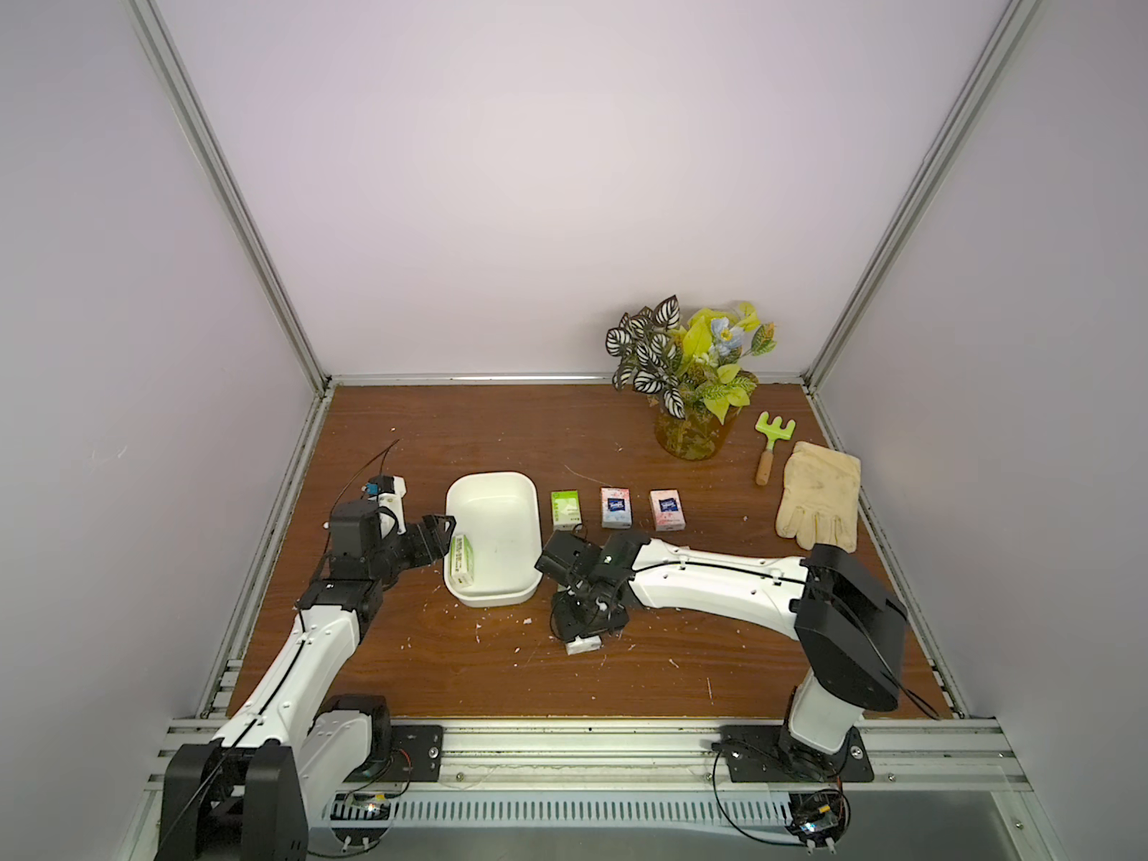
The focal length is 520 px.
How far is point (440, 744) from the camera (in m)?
0.76
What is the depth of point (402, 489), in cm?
80.1
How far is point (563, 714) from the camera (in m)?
0.78
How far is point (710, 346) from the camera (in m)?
0.97
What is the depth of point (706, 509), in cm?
102.3
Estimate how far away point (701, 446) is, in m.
1.07
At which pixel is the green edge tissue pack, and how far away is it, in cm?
(461, 560), 89.1 cm
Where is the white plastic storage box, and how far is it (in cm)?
(494, 551), 95.5 cm
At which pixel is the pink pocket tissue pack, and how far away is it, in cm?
(666, 504), 98.4 cm
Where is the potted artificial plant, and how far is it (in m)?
(695, 376), 0.930 m
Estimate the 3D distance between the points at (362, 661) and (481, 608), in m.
0.20
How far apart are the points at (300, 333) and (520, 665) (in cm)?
83.0
